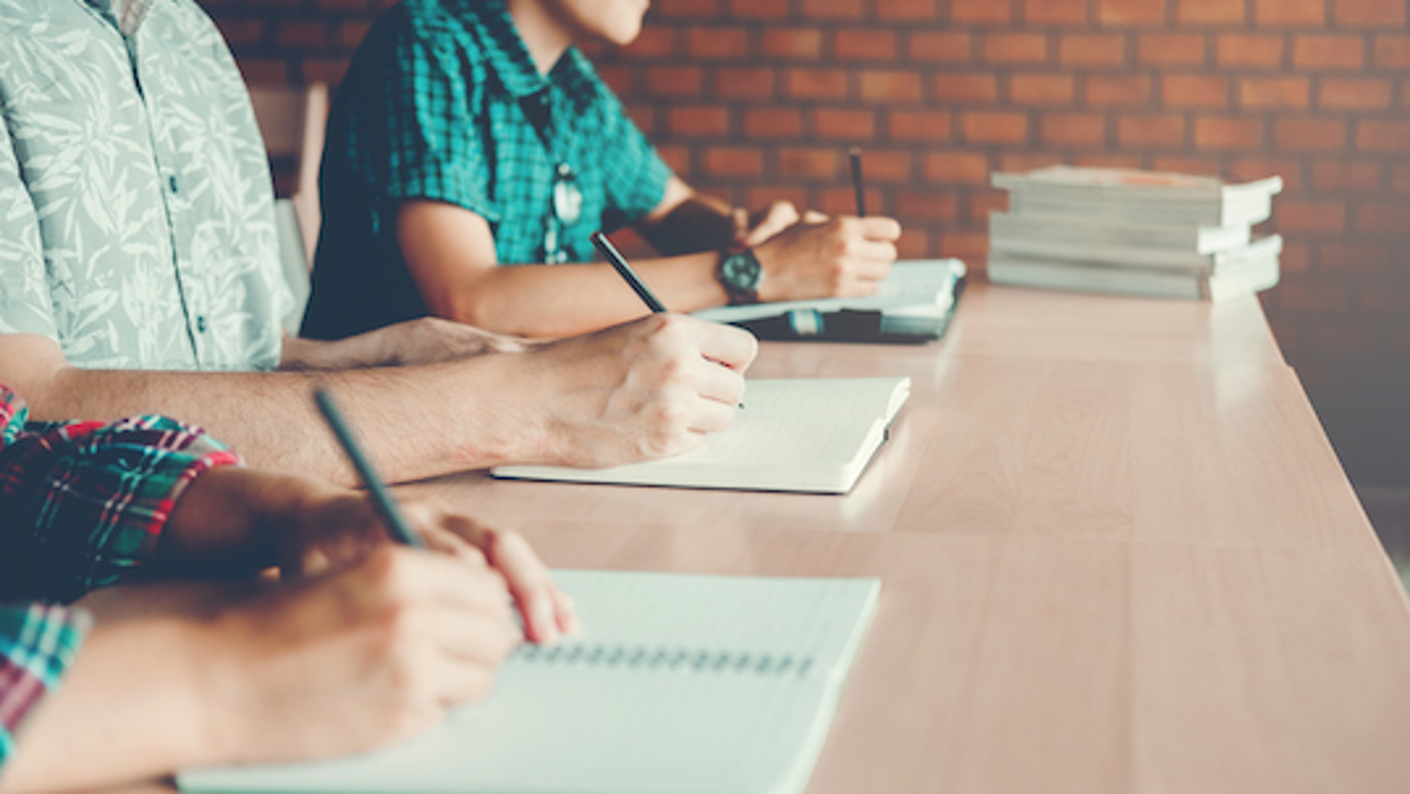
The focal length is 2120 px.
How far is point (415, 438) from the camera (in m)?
1.235
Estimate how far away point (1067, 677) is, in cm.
94.7
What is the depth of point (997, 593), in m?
1.044
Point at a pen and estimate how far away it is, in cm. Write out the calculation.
Location: (365, 472)
Endpoints: (315, 389), (415, 546)
Span in pixels = √((415 - 315)² + (546 - 389)²) = 186 px
Physical span ≈ 8.0 cm
Distance = focal length · physical span / span in pixels = 2120 · 8.0 / 186 = 91.2 cm
